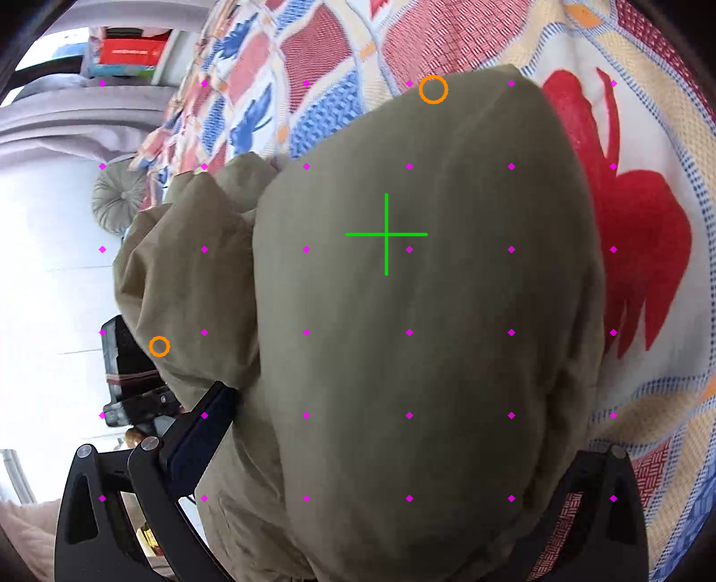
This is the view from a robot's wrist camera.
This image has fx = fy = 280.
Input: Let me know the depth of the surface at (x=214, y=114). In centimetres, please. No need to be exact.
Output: 38
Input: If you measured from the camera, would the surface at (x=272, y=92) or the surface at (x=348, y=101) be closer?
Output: surface at (x=348, y=101)
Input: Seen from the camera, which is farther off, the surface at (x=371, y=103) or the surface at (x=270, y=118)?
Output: surface at (x=270, y=118)
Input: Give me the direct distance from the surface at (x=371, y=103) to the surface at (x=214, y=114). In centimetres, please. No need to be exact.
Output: 44
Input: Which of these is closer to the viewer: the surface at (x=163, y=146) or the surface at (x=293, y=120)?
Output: surface at (x=293, y=120)
